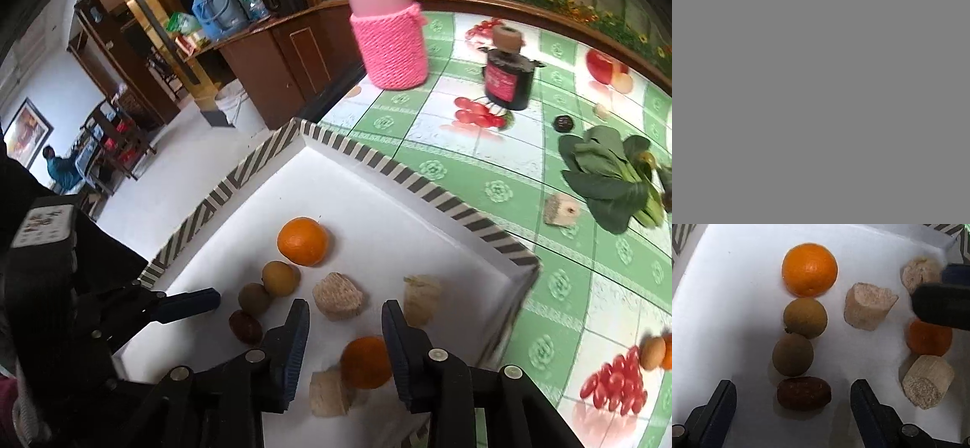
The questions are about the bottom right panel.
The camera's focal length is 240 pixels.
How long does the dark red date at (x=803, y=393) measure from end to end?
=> 2.9 cm
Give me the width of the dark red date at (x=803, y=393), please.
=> 1.9 cm
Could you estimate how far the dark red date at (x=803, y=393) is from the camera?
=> 11.7 cm
